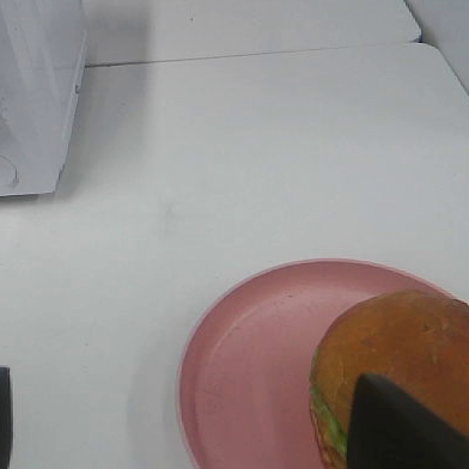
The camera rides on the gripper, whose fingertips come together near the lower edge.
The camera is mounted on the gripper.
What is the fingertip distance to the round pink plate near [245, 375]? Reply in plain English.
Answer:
roughly 29.0 cm
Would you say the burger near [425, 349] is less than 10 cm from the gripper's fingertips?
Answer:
No.
